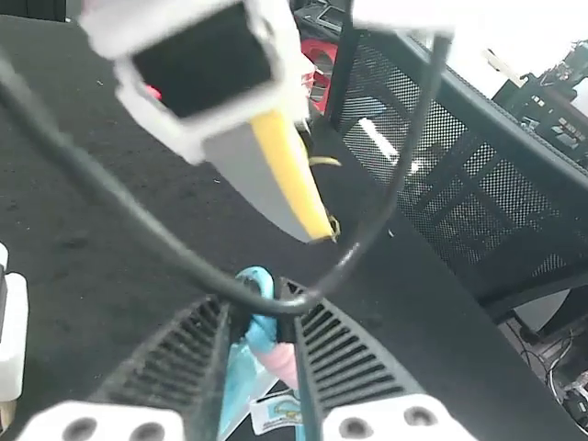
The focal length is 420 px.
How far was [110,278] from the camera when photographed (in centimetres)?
36.2

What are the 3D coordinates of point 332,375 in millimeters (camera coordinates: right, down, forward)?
(9, 34, 88)

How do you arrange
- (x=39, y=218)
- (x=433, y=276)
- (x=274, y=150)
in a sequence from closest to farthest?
1. (x=274, y=150)
2. (x=39, y=218)
3. (x=433, y=276)

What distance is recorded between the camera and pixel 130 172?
448mm

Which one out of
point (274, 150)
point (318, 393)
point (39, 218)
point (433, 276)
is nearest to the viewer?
point (318, 393)

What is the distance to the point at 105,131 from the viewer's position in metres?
0.470

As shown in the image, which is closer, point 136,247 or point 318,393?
point 318,393

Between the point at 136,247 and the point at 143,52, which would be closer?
the point at 143,52

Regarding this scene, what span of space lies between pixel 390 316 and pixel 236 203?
212mm

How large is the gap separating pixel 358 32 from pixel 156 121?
0.512m

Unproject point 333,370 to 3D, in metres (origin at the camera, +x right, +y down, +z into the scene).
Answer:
(0.010, 0.033, 0.089)

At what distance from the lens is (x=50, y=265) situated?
0.349m

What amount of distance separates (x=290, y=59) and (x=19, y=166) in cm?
38.5

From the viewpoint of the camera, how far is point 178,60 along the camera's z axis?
11.2 cm

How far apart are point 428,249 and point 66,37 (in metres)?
0.555

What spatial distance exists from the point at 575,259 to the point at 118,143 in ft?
1.696

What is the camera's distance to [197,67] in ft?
0.371

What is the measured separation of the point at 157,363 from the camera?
0.089 m

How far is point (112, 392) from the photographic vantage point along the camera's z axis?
0.263 feet

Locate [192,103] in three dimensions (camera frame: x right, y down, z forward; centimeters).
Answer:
(-2.8, -3.3, 12.0)

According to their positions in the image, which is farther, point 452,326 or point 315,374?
point 452,326

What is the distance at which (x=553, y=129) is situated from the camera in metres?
0.989

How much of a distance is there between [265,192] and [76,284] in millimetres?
276
